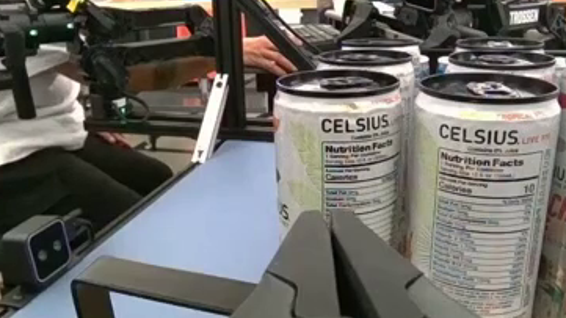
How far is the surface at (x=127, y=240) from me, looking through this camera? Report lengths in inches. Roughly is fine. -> 22 in
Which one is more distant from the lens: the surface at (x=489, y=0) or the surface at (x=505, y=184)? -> the surface at (x=489, y=0)
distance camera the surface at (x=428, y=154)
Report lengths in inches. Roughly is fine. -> 9 in
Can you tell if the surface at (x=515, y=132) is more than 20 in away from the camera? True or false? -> false
